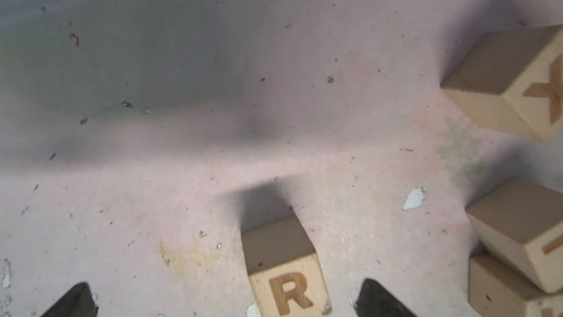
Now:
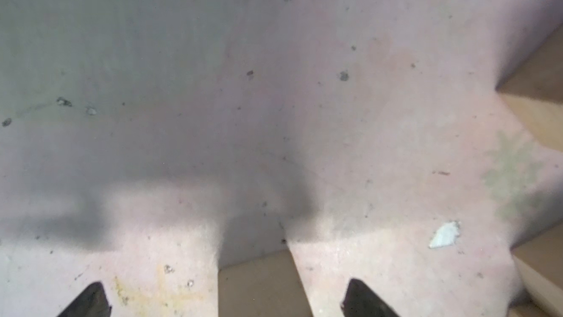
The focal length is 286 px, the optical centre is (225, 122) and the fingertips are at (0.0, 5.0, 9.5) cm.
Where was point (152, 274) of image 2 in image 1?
[189, 239]
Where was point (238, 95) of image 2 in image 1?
[254, 95]
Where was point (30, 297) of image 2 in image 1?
[92, 262]
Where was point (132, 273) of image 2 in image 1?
[174, 238]
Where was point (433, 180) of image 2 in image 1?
[401, 156]
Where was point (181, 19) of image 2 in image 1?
[213, 42]
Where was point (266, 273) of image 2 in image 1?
[279, 231]
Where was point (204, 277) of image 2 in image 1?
[230, 240]
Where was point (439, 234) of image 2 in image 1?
[410, 198]
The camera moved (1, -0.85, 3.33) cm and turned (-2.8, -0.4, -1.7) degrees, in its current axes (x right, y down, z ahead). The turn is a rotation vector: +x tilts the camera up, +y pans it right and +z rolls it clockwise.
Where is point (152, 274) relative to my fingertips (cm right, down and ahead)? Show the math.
Match in image 1: (189, 239)
Lens distortion: small
With the camera's turn undone = (189, 239) rotated by (2.8, 0.4, 1.7) degrees = (188, 222)
Disparity in y = 222 - 274 = -52 px
Pixels from centre = 222 - 122 = 100 px
Depth = (focal length × move down - pixels from centre × move ahead) / disparity = (286 × (-0.85) - 100 × 3.33) / (-52) = (-243.1 - 333) / (-52) = -576.1 / (-52) = 11.1 cm
Right of the camera ≈ -2.8 cm
Down from the camera ≈ 5.5 cm
From the fingertips = (right, down, depth) - fingertips = (-2.8, 5.5, 11.1) - (0.0, 5.0, 9.5) = (-2.8, 0.5, 1.6) cm
Between the fingers? maybe
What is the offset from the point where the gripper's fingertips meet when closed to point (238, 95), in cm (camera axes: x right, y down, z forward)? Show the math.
Match in image 1: (254, 95)
Lens distortion: small
With the camera's turn undone = (254, 95) rotated by (2.8, 0.4, 1.7) degrees = (257, 82)
Disparity in x = 257 - 238 = 19 px
Pixels from centre = 257 - 225 = 32 px
Depth = (focal length × move right - pixels from centre × move ahead) / disparity = (286 × 1 - 32 × 3.33) / 19 = (286 - 106.56) / 19 = 179.44 / 19 = 9.4 cm
Right of the camera = (x - centre x) × depth / focal length = (238 - 225) × 9.4 / 286 = 0.4 cm
Down from the camera = (y - centre y) × depth / focal length = (95 - 122) × 9.4 / 286 = -0.9 cm
From the fingertips = (right, down, depth) - fingertips = (0.4, -0.9, 9.4) - (0.0, 5.0, 9.5) = (0.4, -5.9, -0.1) cm
Between the fingers? no
